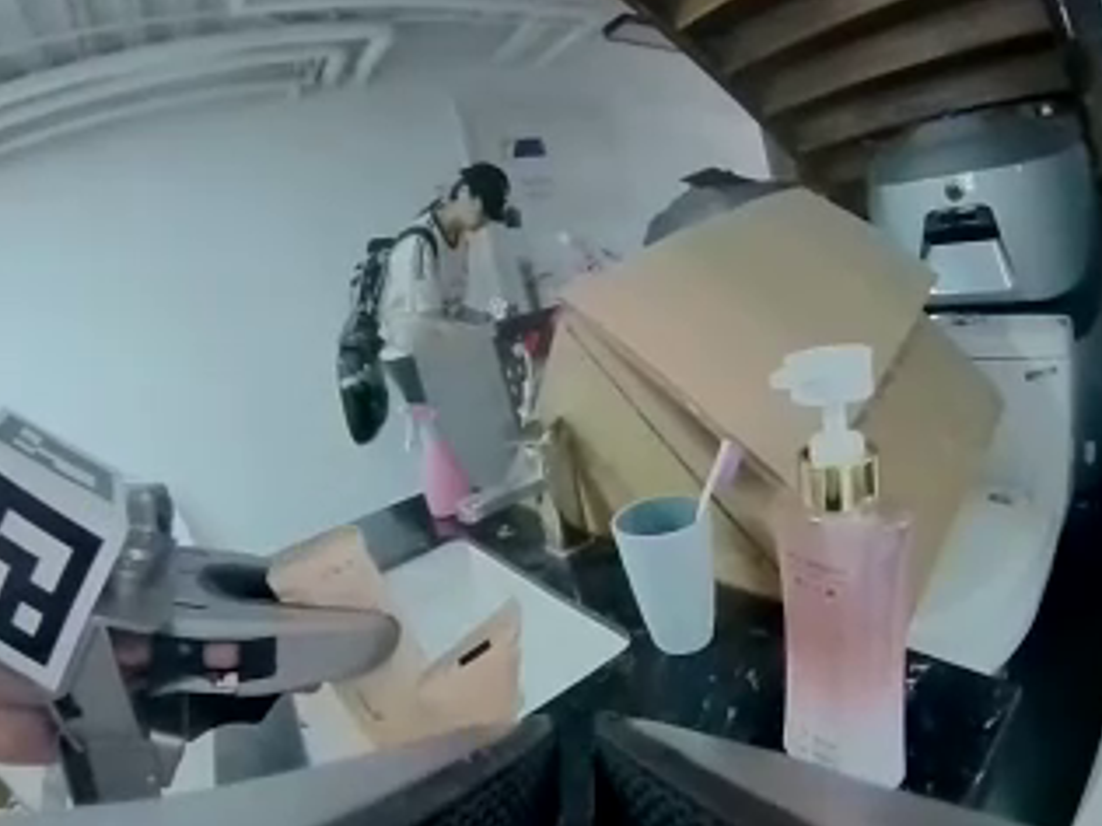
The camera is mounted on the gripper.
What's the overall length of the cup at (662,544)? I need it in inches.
5.3 inches
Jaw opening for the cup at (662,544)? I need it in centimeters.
6.8 centimeters
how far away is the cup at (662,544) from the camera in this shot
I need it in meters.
0.399 meters
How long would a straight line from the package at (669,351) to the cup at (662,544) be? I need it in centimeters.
16.0 centimeters
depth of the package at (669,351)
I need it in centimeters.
43.4 centimeters
